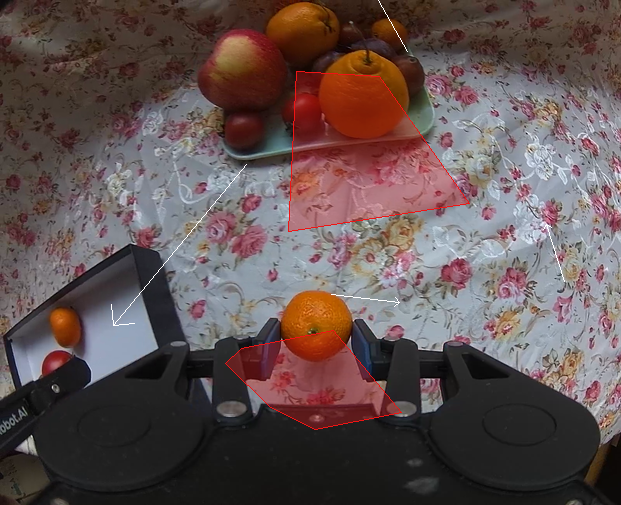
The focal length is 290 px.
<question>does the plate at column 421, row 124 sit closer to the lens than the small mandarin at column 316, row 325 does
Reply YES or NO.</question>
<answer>NO</answer>
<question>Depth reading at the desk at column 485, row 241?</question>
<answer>19.6 centimeters</answer>
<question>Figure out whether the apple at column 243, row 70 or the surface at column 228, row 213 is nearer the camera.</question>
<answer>The apple at column 243, row 70</answer>
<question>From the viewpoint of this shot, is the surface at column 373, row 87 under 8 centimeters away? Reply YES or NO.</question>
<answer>NO</answer>
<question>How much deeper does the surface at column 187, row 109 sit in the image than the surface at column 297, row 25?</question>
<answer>7.0 centimeters</answer>
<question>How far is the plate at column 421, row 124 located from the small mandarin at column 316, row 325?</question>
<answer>18.5 centimeters</answer>
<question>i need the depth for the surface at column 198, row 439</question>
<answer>4.4 centimeters</answer>
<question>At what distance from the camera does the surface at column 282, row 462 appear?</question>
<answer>4.2 centimeters</answer>
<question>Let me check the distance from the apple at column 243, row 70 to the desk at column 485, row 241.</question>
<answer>22.3 centimeters</answer>
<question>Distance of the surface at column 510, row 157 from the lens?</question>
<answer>20.4 centimeters</answer>
